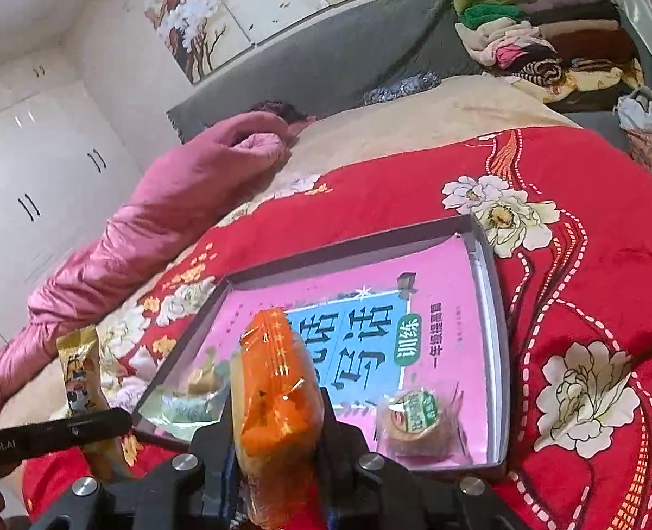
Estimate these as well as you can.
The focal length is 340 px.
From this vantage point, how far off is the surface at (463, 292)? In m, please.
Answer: 0.247 m.
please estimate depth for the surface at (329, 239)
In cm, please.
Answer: Looks like 44.0 cm.
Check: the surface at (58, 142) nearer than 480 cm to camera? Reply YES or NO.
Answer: YES
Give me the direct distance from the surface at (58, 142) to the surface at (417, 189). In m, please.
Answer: Roughly 2.952 m.
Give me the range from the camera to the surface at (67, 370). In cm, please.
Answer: The camera is 15.8 cm from the surface at (67, 370).
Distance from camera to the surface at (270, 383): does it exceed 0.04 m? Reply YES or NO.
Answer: YES
